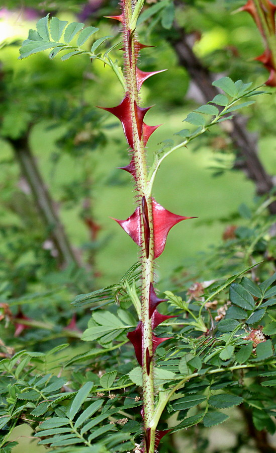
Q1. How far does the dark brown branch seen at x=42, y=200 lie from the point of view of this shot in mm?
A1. 608 millimeters.

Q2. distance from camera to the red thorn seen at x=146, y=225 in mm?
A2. 211 millimeters.

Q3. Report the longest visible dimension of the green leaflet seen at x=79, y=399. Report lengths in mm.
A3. 14 millimeters.

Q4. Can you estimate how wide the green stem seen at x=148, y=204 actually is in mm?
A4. 3 millimeters.

